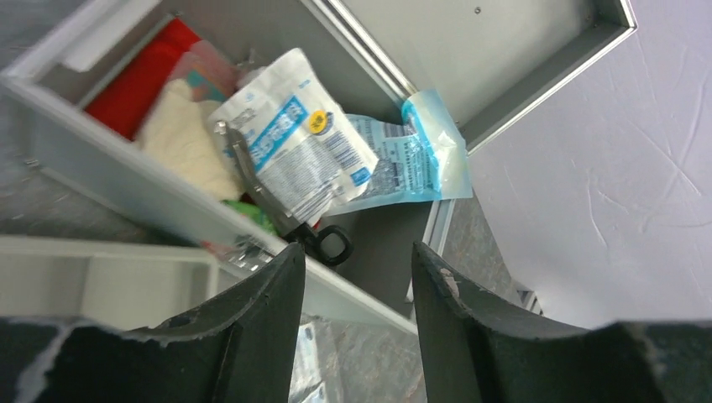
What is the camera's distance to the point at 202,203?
0.165m

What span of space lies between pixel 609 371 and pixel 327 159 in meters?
0.243

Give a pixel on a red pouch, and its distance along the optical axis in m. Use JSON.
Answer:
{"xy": [138, 80], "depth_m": 0.244}

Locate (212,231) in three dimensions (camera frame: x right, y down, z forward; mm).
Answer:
(-83, 16, 200)

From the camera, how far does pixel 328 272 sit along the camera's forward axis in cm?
20.8

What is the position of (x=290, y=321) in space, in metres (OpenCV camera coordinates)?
(-0.022, 0.036, 0.111)

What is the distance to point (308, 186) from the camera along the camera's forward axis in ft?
0.906

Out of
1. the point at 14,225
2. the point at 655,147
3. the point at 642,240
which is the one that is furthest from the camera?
the point at 642,240

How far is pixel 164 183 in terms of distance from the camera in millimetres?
158

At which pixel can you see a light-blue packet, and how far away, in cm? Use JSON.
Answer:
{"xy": [411, 155], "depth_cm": 27.8}

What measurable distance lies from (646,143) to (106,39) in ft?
1.741

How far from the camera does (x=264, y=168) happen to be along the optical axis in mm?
268

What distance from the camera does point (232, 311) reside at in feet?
0.256

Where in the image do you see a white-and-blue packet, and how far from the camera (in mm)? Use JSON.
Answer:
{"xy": [294, 143], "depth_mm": 263}

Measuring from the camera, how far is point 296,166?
0.884 ft

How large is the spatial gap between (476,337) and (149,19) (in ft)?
0.922

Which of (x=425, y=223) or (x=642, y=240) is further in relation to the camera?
(x=642, y=240)

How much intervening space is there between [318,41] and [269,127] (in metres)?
0.070

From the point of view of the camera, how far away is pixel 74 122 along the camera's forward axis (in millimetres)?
138

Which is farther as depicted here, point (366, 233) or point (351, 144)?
point (366, 233)
